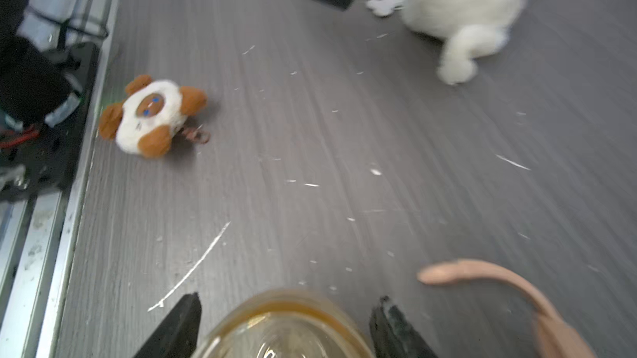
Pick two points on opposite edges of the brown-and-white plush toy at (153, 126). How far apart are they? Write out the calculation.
True size ≈ 7.3 cm
Opposite edges: (146, 157), (166, 79)
Size in pixels = sqrt((166 - 146)^2 + (157 - 79)^2) = 81 px
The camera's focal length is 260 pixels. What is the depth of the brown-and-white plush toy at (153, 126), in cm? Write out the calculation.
Depth = focal length * true size / size in pixels = 260 * 7.3 / 81 = 23.4 cm
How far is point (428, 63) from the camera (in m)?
0.284
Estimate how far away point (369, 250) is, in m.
0.194
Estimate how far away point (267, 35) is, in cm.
32.5
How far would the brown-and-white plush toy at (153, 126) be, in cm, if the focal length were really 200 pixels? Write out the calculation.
Depth = focal length * true size / size in pixels = 200 * 7.3 / 81 = 18.0 cm
